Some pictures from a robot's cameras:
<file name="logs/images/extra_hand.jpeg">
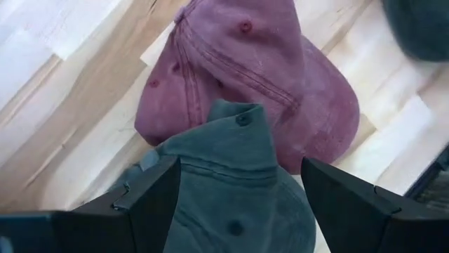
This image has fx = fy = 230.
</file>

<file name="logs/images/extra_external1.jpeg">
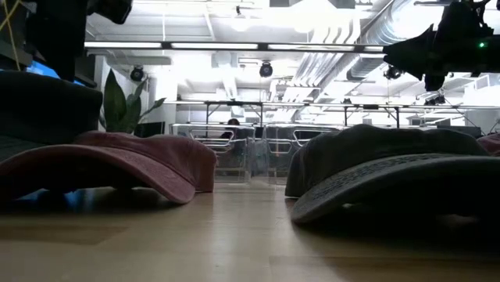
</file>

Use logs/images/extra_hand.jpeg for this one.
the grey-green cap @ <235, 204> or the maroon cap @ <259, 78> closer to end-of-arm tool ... the grey-green cap
